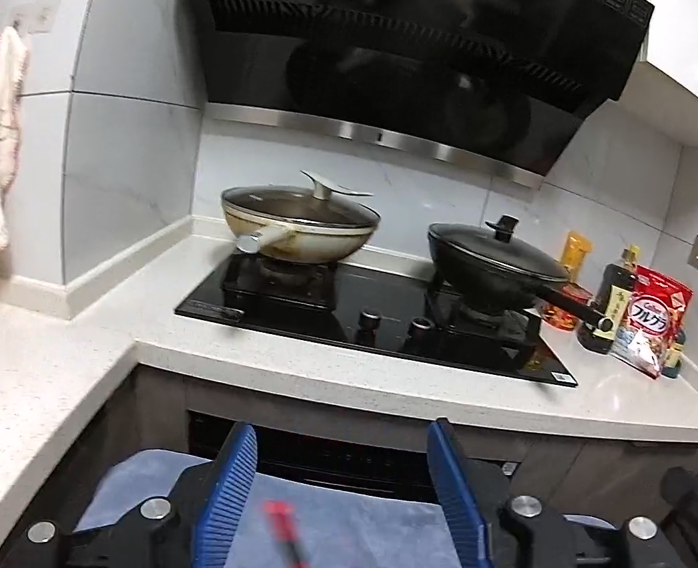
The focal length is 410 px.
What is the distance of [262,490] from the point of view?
1.378 ft

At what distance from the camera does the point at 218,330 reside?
630 millimetres

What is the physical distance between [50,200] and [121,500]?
0.44m

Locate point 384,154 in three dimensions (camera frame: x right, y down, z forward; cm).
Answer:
(9.3, -34.0, 103.5)

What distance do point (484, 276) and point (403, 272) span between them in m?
0.38

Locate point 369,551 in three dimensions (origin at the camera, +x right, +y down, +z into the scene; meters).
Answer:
(0.023, 0.281, 0.367)

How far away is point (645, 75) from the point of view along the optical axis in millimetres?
633

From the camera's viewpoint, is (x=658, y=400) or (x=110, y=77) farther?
(x=658, y=400)

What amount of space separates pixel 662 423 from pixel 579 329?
0.40 m

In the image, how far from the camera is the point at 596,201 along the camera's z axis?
105.8 cm

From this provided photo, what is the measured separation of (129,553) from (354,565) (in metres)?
0.38

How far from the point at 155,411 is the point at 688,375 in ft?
4.31

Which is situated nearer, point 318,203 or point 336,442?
point 336,442

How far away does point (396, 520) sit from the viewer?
0.41 meters

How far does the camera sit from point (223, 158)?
1038 millimetres

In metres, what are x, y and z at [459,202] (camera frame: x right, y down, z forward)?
(0.298, -0.223, 1.074)

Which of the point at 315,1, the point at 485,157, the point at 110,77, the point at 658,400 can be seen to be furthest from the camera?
the point at 485,157

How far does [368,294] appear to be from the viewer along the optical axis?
35.46 inches

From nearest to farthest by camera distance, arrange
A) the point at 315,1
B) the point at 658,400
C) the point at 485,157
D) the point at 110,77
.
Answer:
the point at 110,77 < the point at 315,1 < the point at 658,400 < the point at 485,157

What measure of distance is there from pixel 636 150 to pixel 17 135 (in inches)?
59.30

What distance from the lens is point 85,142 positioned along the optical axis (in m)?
0.52

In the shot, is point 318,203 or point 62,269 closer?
point 62,269

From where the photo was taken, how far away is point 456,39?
27.42 inches
